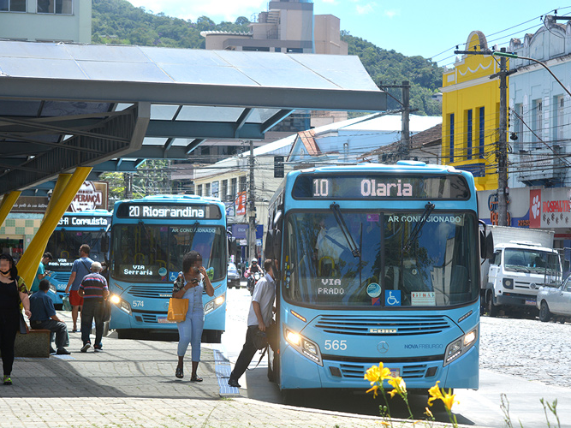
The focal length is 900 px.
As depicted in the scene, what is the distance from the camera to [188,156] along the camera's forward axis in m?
21.7

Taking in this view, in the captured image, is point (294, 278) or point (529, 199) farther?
point (529, 199)

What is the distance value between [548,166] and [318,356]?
96.1 feet

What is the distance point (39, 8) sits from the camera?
43.1 m

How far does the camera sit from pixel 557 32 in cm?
3681

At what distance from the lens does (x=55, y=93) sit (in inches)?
452

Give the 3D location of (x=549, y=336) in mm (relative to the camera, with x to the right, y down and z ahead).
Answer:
(6284, 2928, 21411)

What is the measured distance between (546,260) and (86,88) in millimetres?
22310

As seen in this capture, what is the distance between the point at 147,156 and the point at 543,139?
22154 millimetres

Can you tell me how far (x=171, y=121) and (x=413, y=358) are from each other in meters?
9.06

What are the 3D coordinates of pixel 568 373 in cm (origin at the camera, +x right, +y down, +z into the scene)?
(451, 255, 1434)

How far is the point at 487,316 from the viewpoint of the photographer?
102 ft

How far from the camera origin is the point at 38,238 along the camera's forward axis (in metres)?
18.6

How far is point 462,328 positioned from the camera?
34.1 feet

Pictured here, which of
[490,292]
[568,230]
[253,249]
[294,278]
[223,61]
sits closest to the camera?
[294,278]

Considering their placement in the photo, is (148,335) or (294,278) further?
(148,335)

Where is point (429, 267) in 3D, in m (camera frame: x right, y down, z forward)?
(1.68, 0.63, 10.50)

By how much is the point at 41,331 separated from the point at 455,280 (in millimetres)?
6947

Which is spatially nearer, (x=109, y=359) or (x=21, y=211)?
(x=109, y=359)

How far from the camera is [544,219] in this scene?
1482 inches

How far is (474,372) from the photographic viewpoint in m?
10.4

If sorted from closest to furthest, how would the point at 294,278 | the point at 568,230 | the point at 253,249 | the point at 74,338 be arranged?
the point at 294,278 < the point at 74,338 < the point at 568,230 < the point at 253,249

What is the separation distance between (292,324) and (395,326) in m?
1.18
